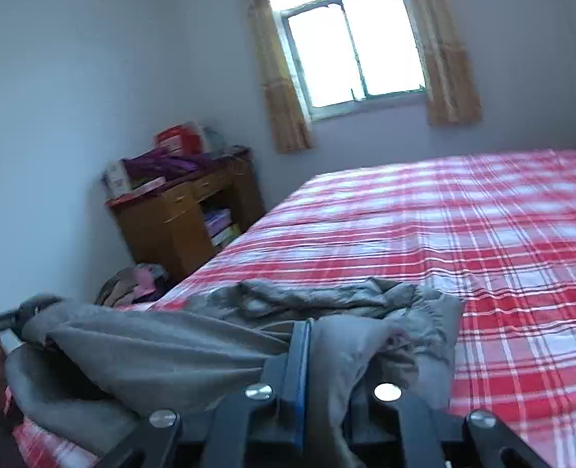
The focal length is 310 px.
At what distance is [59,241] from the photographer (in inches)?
63.53

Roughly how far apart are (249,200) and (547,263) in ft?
7.593

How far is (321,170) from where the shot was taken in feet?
8.143

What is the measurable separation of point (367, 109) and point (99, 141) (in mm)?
1967

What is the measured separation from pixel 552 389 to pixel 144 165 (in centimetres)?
215.4

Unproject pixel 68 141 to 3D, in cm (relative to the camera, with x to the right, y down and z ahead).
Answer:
(-149.0, -64.1, 168.5)

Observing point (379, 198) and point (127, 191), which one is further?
point (127, 191)

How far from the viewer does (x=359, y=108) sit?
2.184 meters

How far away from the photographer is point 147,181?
1900 mm

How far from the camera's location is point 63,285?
1.607 metres

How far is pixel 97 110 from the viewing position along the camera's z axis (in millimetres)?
1889

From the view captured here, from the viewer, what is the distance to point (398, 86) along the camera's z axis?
81.23 inches

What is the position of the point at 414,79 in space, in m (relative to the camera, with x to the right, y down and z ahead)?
(0.901, -1.160, 1.990)

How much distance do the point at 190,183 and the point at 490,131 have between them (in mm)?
2085

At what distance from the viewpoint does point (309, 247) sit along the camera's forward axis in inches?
31.67

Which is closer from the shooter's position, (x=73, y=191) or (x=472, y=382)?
(x=472, y=382)

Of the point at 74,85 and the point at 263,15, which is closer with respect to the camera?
the point at 74,85
